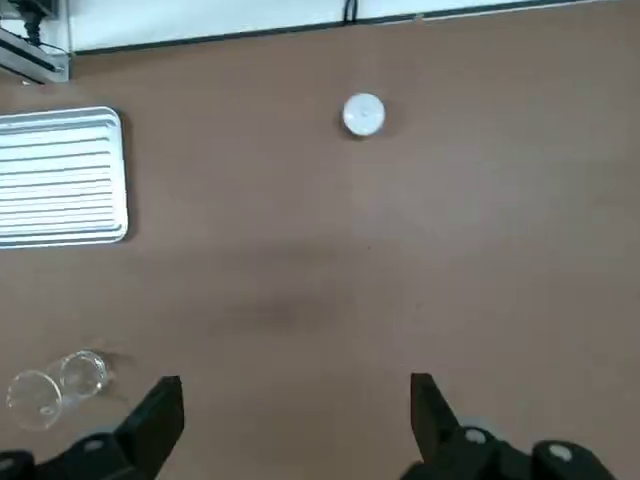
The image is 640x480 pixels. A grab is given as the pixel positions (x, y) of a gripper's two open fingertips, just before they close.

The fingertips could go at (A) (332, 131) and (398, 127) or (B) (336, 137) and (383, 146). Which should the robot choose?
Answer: A

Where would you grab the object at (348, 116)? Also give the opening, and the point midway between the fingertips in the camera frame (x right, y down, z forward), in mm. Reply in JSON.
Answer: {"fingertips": [[337, 122], [390, 118]], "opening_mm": 71, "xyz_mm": [56, -161, 515]}

